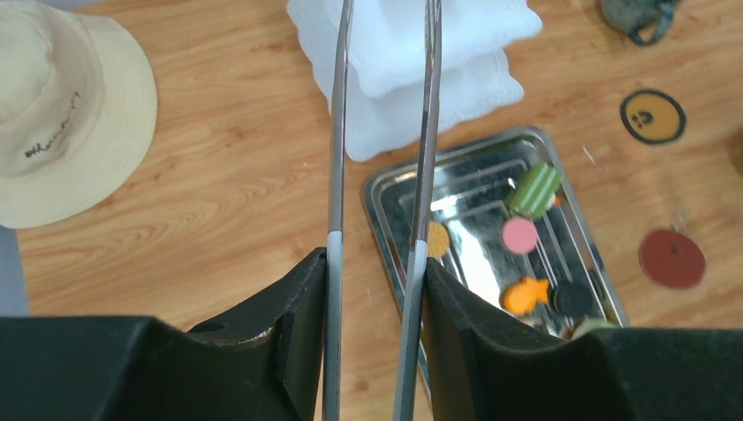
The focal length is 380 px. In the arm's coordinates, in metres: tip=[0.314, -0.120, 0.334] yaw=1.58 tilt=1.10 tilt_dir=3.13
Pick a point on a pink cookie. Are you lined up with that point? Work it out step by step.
Pink cookie: at (520, 236)
Spot straight below the gripper: (370, 289)
Error right in the picture ≈ 0.187 m
Error up in the picture ≈ 0.069 m
Picture right, in the arm's axes = (cos(yaw), sin(yaw)) = (cos(1.58), sin(1.58)) = (-0.009, 1.000)
Picture up, in the arm's axes = (-sin(yaw), cos(yaw)) = (-1.000, -0.009)
Move = error right * picture right + error up * picture up = 0.187 * (-0.009, 1.000) + 0.069 * (-1.000, -0.009) = (-0.071, 0.186) m
Target = tip + move = (0.314, -0.120) + (-0.071, 0.186) = (0.243, 0.066) m
Distance to move = sqrt((-0.071)^2 + 0.186^2) = 0.199 m
Lined up (within 0.02 m)? 0.199 >= 0.02, so no
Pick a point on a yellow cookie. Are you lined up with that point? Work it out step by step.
Yellow cookie: at (437, 230)
Spot straight below the gripper: (370, 289)
Error right in the picture ≈ 0.083 m
Error up in the picture ≈ 0.074 m
Picture right, in the arm's axes = (cos(yaw), sin(yaw)) = (cos(1.58), sin(1.58)) = (-0.009, 1.000)
Picture up, in the arm's axes = (-sin(yaw), cos(yaw)) = (-1.000, -0.009)
Move = error right * picture right + error up * picture up = 0.083 * (-0.009, 1.000) + 0.074 * (-1.000, -0.009) = (-0.075, 0.082) m
Target = tip + move = (0.314, -0.120) + (-0.075, 0.082) = (0.239, -0.038) m
Distance to move = sqrt((-0.075)^2 + 0.082^2) = 0.111 m
Lined up (within 0.02 m)? 0.111 >= 0.02, so no
